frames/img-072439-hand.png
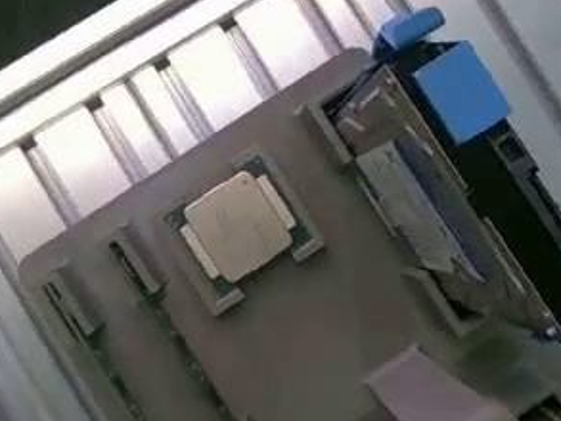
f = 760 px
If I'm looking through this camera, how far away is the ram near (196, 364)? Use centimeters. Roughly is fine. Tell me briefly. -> Maybe 37 cm.
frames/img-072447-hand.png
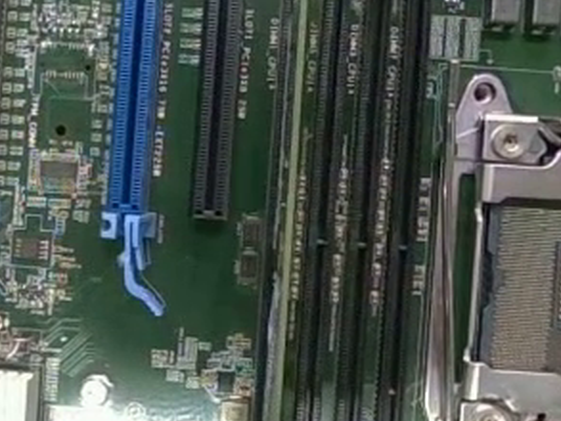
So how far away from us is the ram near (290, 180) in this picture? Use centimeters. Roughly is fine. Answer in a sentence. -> That's 19 cm.
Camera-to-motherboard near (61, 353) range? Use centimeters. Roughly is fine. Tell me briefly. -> Roughly 19 cm.
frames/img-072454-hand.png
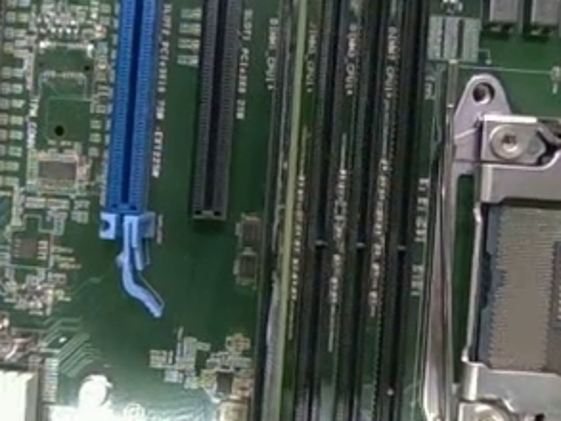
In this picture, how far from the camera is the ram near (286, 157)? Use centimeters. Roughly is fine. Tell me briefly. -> Somewhere near 19 cm.
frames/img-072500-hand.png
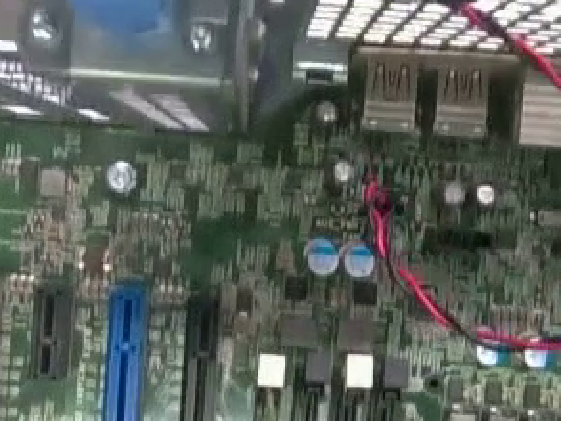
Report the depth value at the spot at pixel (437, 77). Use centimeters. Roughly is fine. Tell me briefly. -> Roughly 19 cm.
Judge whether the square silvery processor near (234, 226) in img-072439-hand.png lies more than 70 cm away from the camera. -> No
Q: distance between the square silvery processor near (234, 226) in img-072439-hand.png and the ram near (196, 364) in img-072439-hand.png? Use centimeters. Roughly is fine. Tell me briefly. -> Around 7 cm, point to point.
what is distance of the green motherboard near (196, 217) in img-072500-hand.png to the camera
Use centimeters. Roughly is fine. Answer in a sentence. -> It's 21 cm away.
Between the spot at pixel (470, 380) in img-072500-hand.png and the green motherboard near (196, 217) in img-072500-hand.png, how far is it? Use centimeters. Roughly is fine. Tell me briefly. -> Straight line: 9 cm.
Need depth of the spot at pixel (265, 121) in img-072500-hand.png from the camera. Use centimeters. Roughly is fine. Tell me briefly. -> About 20 cm.
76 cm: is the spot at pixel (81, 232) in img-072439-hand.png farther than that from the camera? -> No
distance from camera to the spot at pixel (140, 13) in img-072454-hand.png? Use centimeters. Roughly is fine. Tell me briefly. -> Estimated at 18 cm.
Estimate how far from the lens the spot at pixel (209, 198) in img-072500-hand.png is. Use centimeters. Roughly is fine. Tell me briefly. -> Looks like 21 cm.
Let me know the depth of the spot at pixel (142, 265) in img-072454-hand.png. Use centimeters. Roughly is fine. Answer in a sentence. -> It's about 19 cm away.
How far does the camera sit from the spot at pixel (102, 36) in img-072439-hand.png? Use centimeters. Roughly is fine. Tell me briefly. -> Depth: 38 cm.
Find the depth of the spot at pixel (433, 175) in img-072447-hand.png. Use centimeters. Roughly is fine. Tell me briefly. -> About 19 cm from the camera.
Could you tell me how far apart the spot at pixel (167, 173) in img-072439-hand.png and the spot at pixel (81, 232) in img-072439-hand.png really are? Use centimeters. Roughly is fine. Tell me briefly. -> Somewhere around 5 cm.
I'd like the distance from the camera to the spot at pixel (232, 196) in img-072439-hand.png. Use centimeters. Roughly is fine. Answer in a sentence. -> The spot at pixel (232, 196) in img-072439-hand.png sits about 36 cm away.
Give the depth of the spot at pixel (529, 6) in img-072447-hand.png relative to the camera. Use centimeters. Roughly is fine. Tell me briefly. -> 19 cm from the camera.
